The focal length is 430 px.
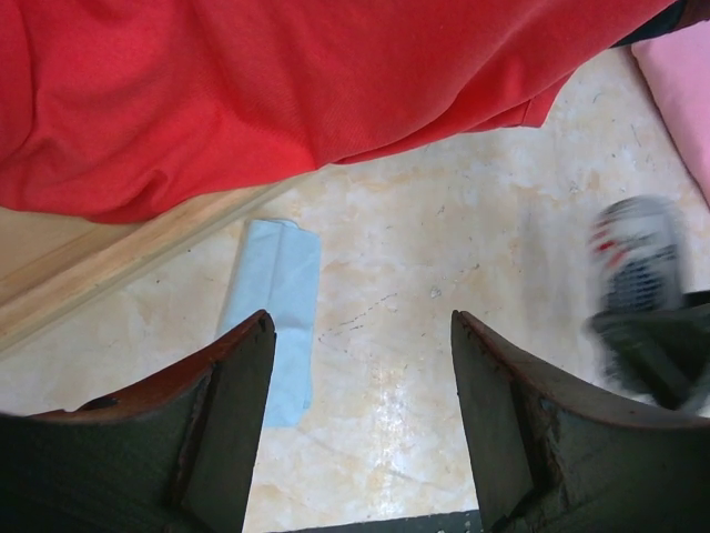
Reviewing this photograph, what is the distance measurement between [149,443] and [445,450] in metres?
0.300

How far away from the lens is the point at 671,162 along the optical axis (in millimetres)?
432

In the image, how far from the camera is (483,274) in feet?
1.154

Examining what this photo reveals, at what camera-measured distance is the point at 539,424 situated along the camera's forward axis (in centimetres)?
7.5

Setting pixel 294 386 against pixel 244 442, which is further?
pixel 294 386

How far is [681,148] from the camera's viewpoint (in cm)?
42.8

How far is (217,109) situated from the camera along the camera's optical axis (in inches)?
9.56

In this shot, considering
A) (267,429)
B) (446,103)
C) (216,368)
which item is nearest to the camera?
(216,368)

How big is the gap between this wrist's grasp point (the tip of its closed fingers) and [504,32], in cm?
11.6

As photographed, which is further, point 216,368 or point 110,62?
point 110,62

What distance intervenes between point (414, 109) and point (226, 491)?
0.168m

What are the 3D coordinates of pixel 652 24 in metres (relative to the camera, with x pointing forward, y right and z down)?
(0.183, 0.125, -0.103)

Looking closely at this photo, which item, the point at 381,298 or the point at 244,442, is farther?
the point at 381,298

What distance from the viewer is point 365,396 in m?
0.311

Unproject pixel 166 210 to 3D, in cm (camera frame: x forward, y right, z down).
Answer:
(23.9, -10.7, -3.1)

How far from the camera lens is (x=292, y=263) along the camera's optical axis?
0.303 m

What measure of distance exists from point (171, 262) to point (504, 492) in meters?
0.248

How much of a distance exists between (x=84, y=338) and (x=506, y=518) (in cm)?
26.1

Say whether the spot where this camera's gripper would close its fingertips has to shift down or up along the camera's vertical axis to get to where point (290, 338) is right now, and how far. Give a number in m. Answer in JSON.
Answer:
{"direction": "down", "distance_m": 0.029}

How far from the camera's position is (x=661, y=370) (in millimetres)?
241

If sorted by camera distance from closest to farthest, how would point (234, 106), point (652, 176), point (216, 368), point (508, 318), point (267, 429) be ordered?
1. point (216, 368)
2. point (234, 106)
3. point (267, 429)
4. point (508, 318)
5. point (652, 176)

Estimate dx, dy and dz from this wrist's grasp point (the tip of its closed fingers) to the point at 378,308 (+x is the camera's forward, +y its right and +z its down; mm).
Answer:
(172, 13, 11)

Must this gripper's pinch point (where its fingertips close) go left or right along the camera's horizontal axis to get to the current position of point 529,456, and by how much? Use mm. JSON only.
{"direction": "right", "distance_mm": 31}

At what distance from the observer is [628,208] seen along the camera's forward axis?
0.886ft

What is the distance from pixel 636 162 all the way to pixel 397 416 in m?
0.336

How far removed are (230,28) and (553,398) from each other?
0.641 feet

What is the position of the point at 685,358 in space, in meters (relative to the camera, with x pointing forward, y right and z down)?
(0.229, 0.173, 0.049)
